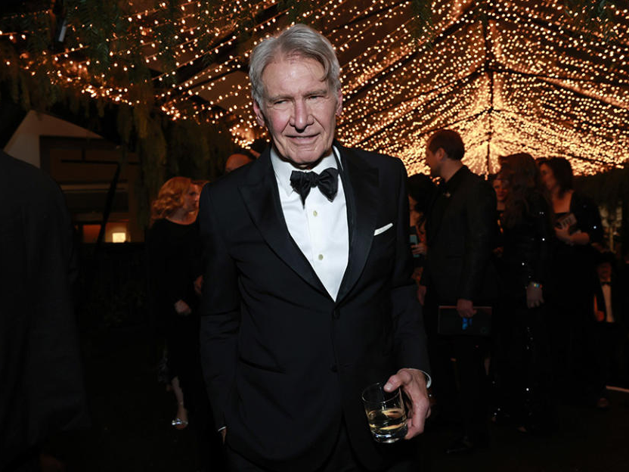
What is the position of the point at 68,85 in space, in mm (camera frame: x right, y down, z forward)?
(-2484, -1522, 6655)

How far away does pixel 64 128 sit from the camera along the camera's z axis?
14.0 metres

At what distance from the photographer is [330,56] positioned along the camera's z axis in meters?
1.91

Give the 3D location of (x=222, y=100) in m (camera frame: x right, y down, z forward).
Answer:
(-1.11, -1.65, 8.02)

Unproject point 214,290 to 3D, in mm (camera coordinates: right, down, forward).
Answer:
(-308, 169, 2033)

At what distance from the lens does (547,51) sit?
8.48 m

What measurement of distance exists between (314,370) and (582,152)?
13960 millimetres

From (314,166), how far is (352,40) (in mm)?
5397

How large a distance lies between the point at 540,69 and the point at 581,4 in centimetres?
743

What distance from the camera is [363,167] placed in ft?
6.50

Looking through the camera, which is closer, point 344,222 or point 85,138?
point 344,222

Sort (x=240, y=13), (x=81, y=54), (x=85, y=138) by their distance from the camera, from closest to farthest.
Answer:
(x=240, y=13) < (x=81, y=54) < (x=85, y=138)

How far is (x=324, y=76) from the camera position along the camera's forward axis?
73.5 inches

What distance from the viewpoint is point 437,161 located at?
445 centimetres

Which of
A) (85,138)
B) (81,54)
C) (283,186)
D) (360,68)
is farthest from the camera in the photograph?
(85,138)

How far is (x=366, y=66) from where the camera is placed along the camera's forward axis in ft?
26.3

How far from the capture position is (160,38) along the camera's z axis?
120 inches

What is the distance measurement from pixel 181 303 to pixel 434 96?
25.0 ft

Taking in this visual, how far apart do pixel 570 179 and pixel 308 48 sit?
4.00m

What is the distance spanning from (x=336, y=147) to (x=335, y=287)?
459 millimetres

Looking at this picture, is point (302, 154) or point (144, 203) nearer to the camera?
point (302, 154)

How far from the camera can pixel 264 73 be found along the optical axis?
1.89 m

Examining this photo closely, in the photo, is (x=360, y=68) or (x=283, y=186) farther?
(x=360, y=68)
